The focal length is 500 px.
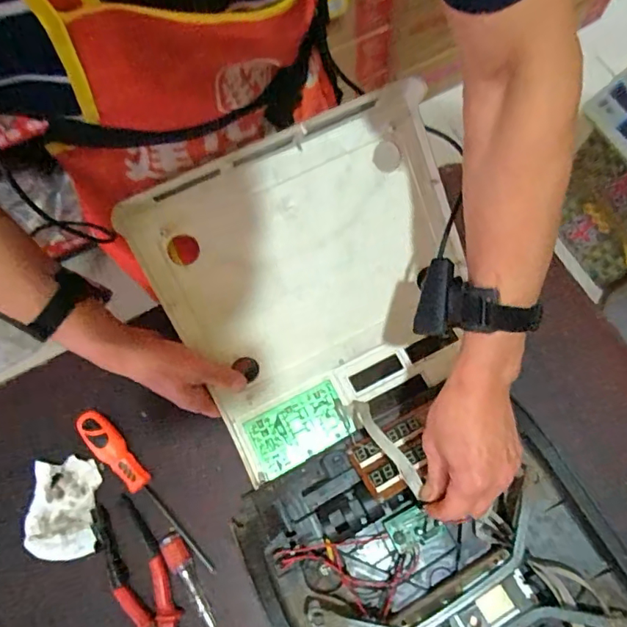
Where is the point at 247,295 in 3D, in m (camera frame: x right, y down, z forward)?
(-0.072, -0.020, 0.547)

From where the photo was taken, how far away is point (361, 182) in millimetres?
542

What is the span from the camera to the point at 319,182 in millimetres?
534

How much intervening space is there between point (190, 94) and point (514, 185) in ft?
0.85

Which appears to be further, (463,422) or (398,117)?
(398,117)

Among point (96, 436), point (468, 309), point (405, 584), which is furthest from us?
point (96, 436)

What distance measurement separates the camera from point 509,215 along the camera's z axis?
0.37 meters

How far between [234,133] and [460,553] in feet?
1.54

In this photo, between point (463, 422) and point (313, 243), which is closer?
point (463, 422)

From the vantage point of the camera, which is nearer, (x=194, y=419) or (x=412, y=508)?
(x=412, y=508)

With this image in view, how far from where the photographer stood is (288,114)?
49.5 cm

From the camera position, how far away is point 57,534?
1.714ft

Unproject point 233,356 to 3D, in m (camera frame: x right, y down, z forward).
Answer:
(-0.089, 0.047, 0.555)

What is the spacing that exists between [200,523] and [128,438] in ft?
0.42

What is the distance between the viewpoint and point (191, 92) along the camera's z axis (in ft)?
1.31

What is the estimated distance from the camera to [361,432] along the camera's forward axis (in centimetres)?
56.0

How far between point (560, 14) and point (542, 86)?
0.04 metres

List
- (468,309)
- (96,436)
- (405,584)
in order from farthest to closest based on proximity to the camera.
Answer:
1. (96,436)
2. (405,584)
3. (468,309)

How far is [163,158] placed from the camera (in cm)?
47.4

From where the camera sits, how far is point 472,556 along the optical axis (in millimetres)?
503

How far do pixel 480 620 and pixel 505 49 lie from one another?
0.47 meters

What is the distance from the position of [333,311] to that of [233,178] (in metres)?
0.18

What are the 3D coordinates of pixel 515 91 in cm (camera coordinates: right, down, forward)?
(13.8, -15.2, 34.3)
